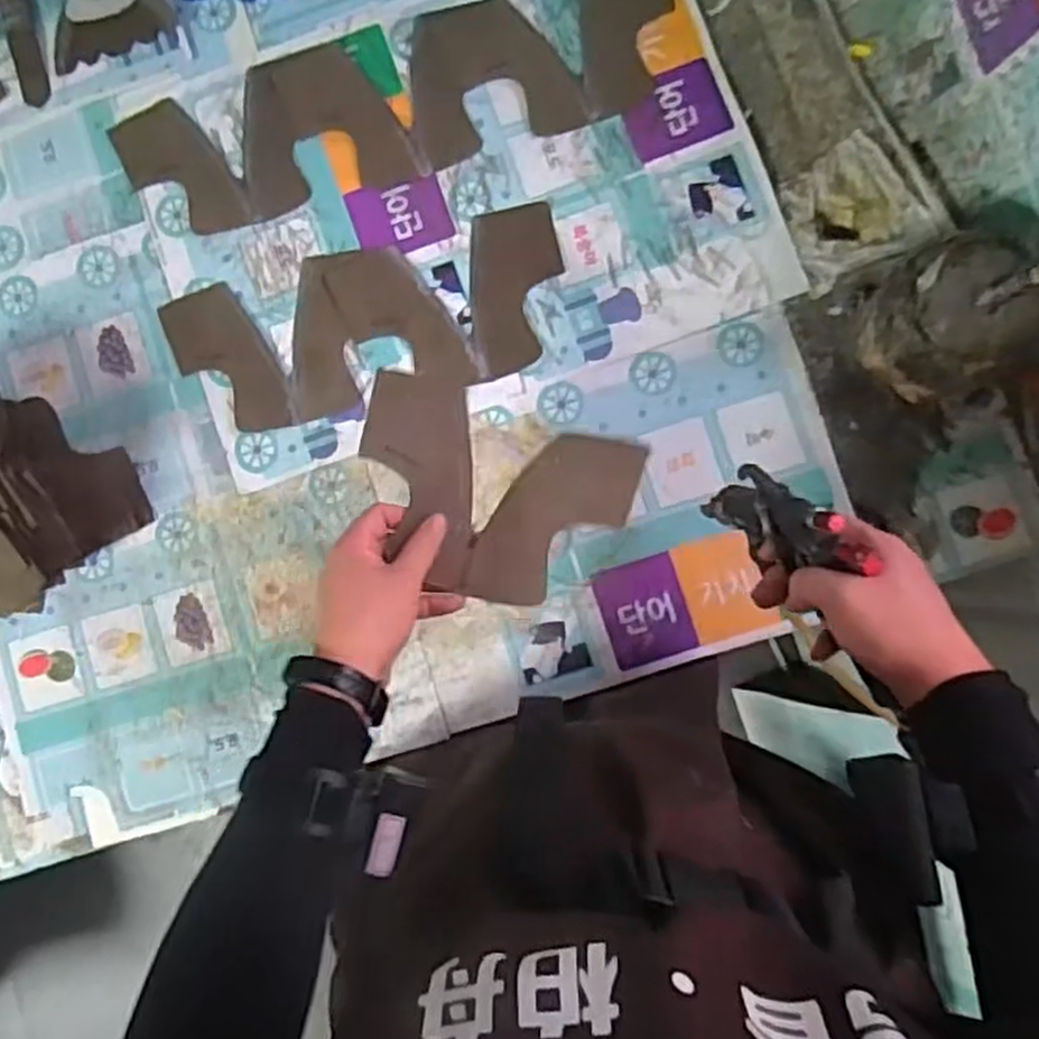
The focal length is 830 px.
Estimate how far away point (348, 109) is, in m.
0.731
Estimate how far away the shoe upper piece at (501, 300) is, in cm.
70.7
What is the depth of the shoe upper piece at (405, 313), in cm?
71.7
